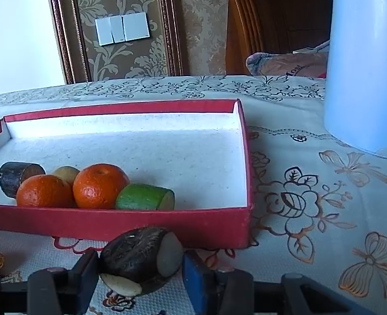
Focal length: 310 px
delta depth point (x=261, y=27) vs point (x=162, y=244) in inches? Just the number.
38.7

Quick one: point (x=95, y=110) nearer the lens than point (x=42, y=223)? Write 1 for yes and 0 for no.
0

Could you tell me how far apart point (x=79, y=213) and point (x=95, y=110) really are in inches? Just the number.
7.8

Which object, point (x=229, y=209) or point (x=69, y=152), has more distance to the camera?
point (x=69, y=152)

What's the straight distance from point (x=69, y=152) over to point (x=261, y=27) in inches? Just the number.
40.1

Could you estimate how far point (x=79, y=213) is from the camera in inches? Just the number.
7.1

